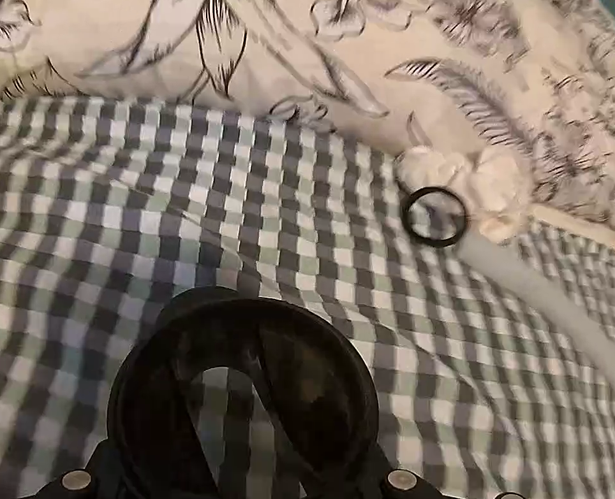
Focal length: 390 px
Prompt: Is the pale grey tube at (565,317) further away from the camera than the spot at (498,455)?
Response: yes

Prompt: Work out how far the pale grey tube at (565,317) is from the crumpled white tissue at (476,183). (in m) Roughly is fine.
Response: 0.10 metres

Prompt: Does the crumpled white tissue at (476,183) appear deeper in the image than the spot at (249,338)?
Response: yes

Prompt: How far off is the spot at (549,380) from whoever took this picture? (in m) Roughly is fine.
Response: 0.18 metres

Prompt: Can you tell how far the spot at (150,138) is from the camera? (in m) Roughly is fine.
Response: 0.20 metres

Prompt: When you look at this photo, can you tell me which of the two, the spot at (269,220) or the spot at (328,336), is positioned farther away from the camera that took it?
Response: the spot at (269,220)

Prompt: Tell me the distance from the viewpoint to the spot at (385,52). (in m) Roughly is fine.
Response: 0.22 metres

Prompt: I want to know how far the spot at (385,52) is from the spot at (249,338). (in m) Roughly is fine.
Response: 0.19 metres

